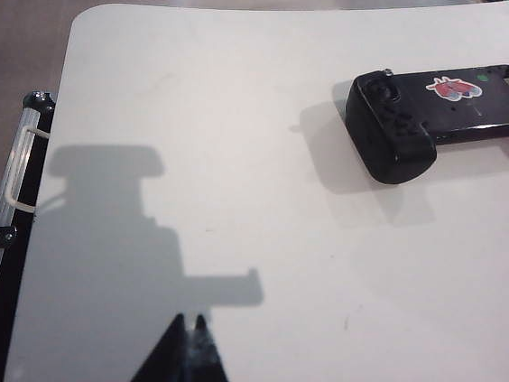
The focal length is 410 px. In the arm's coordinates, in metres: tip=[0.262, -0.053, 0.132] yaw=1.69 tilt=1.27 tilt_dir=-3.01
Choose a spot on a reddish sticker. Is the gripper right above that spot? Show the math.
Reddish sticker: pixel (458, 88)
Spot straight below the gripper: below the image
Gap right in the image ≈ 0.219 m
Gap up in the image ≈ 0.285 m
Image right, in the arm's axes = (cos(yaw), sin(yaw)) = (cos(1.69), sin(1.69)) = (-0.119, 0.993)
Image up, in the arm's axes = (-sin(yaw), cos(yaw)) = (-0.993, -0.119)
Move = gap right × image right + gap up × image up = 0.219 × (-0.119, 0.993) + 0.285 × (-0.993, -0.119) = (-0.309, 0.184) m
New position = tip + move = (0.262, -0.053) + (-0.309, 0.184) = (-0.047, 0.131) m
Distance to move = √((-0.309)² + 0.184²) = 0.360 m
Lined up (within 0.02 m)? 0.360 ≥ 0.02, so no
